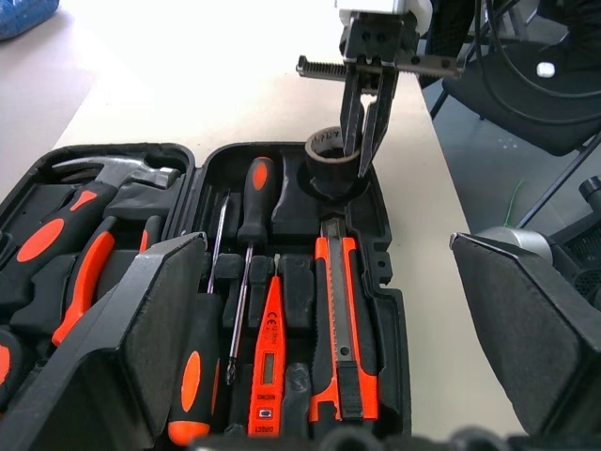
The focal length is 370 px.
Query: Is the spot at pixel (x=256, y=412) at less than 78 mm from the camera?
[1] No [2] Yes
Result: [1]
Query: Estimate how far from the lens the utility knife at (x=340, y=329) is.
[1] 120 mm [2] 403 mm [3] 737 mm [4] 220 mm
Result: [4]
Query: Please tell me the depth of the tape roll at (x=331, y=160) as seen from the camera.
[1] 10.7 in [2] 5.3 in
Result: [1]
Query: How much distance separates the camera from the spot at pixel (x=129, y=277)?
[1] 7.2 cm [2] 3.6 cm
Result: [1]
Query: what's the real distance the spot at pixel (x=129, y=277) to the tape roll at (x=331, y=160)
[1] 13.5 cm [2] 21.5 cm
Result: [2]
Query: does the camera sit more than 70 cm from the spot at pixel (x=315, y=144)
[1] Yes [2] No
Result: [2]
